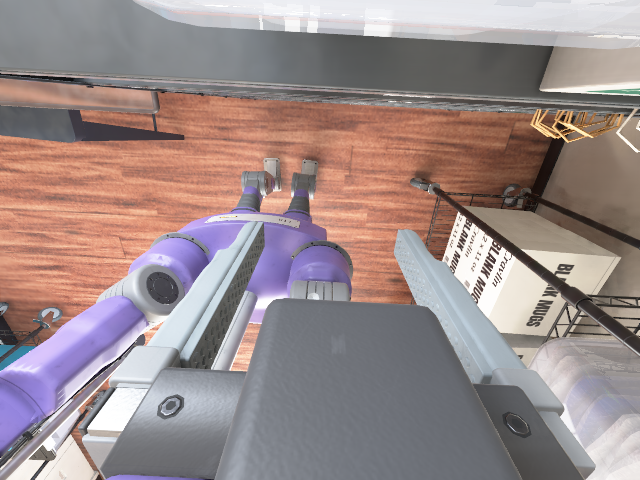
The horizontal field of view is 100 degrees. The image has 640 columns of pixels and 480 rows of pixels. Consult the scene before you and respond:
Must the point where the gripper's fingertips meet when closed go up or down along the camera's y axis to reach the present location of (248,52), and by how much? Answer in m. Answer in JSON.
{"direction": "up", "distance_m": 0.121}

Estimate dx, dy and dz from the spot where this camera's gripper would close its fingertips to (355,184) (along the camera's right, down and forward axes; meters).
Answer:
(0.188, -0.303, 1.322)

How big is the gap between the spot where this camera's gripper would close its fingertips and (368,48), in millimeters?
124

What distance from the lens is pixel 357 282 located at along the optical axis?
177.7cm

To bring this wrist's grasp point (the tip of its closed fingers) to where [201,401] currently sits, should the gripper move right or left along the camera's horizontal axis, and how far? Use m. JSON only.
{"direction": "left", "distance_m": 0.030}

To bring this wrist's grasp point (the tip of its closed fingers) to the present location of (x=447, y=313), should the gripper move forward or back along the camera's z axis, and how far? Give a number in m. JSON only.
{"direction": "back", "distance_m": 0.071}

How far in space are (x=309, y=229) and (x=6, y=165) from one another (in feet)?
6.23

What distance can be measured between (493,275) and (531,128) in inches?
34.13

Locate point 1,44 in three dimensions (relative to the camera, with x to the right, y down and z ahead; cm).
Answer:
(-20.8, -12.8, 17.8)

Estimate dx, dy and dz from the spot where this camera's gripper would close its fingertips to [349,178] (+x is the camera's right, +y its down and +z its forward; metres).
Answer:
(0.154, -0.333, 1.308)

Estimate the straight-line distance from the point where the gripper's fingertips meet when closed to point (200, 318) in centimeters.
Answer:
9.6

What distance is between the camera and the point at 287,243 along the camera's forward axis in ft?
2.19

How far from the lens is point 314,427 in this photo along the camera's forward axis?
0.099ft

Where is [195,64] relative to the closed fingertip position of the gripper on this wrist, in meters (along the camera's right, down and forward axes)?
(-0.089, -0.115, 0.012)

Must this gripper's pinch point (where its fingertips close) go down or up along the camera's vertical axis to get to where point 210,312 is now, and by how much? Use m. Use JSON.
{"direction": "down", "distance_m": 0.026}

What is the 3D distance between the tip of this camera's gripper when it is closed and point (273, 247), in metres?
0.52

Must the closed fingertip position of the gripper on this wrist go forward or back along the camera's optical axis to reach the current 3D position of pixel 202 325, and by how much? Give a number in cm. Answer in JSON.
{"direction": "back", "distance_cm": 8.2}

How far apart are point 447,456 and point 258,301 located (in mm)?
688

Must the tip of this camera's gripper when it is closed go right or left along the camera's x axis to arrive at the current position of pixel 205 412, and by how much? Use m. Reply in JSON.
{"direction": "left", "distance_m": 0.028}

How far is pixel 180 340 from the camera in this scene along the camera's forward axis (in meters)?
0.08
